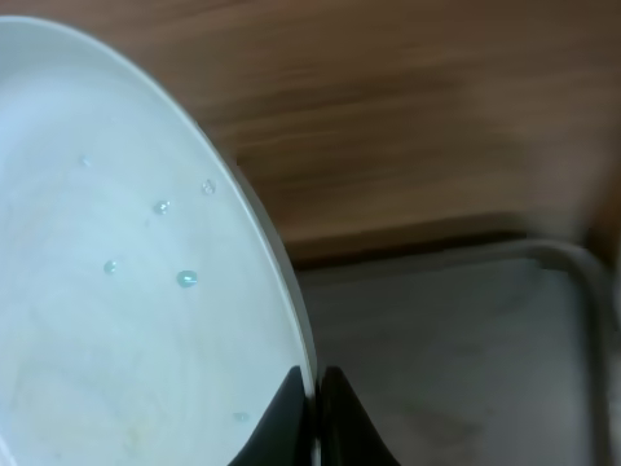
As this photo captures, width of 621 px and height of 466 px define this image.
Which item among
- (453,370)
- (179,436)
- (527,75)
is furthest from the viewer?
(453,370)

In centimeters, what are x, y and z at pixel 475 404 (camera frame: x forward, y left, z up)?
(26.0, -10.3, -10.7)

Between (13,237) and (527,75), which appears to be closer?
(13,237)

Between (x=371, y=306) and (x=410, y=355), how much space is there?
40 millimetres

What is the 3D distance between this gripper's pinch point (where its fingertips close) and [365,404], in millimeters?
189

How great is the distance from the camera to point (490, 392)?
10.19 inches

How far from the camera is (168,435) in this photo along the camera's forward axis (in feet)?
0.44

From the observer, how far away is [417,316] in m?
0.26

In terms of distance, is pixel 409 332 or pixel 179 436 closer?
pixel 179 436

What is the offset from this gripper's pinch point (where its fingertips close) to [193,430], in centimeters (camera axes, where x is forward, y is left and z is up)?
(3.4, 3.7, -2.6)

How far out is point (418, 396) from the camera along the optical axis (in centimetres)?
26.2

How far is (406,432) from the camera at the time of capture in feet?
0.87

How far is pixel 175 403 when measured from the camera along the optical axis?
13.0 centimetres

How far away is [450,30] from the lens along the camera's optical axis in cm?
23.4

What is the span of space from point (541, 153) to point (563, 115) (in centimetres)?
2.4

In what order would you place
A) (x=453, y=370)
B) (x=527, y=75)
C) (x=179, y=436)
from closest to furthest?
(x=179, y=436), (x=527, y=75), (x=453, y=370)

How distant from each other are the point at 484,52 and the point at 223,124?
0.511 ft

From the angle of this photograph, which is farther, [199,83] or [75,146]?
[199,83]

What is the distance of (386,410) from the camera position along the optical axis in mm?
265

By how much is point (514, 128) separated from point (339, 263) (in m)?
0.13

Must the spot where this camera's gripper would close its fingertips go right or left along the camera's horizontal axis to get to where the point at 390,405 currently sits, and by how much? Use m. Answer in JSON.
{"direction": "right", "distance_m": 0.049}

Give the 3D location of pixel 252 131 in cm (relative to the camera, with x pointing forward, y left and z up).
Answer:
(24.9, 3.4, 6.0)

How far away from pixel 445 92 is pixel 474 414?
19.8 cm

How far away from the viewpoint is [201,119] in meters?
0.25

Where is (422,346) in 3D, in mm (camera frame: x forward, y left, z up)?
(257, -69, -70)

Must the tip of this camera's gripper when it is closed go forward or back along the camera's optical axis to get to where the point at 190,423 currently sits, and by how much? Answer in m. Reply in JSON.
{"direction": "forward", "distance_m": 0.034}

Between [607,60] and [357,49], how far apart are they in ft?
0.46
